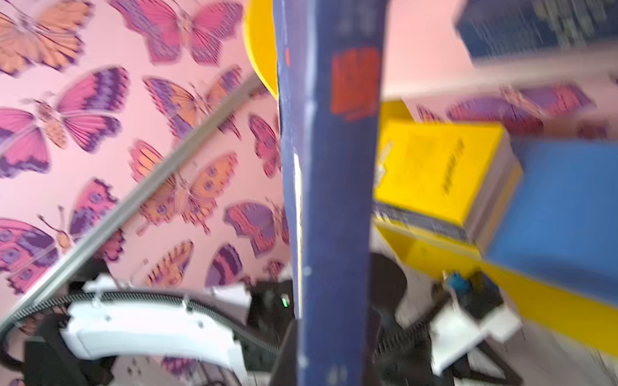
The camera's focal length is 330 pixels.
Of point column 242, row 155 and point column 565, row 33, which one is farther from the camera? point column 242, row 155
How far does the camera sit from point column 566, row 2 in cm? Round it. 16
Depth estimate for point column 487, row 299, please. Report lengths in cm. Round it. 31
